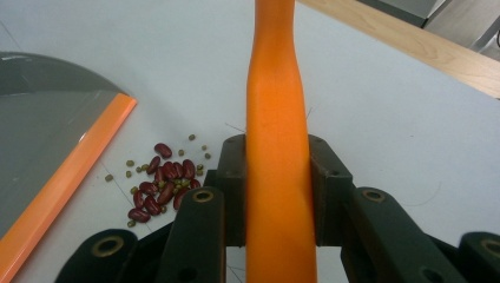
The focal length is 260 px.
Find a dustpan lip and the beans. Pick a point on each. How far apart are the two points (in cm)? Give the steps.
Dustpan lip: at (65, 177), depth ≈ 18.3 cm
Beans: at (162, 185), depth ≈ 18.3 cm
Difference in the image plane ≈ 7.1 cm
Depth difference = 18.3 - 18.3 = 0.0 cm
Total distance = √(difference in the image plane² + depth difference²) = √(7.1² + 0.0²) = 7.1 cm
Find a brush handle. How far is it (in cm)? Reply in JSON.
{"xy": [277, 147], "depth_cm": 9.0}
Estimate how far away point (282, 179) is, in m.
0.085
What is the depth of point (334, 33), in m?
0.299
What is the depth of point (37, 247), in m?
0.164
